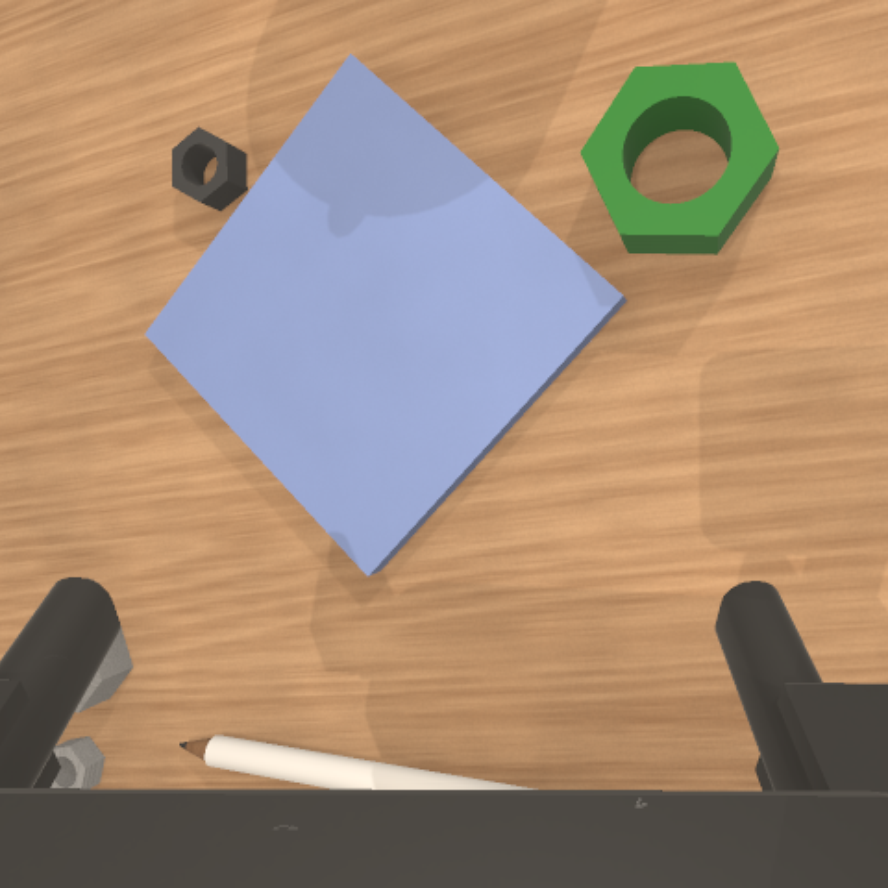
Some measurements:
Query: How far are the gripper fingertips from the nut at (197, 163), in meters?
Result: 0.167
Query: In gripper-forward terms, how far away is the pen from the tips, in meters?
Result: 0.036
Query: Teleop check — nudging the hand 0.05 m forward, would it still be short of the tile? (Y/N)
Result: Y
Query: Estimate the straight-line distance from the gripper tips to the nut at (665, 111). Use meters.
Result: 0.130
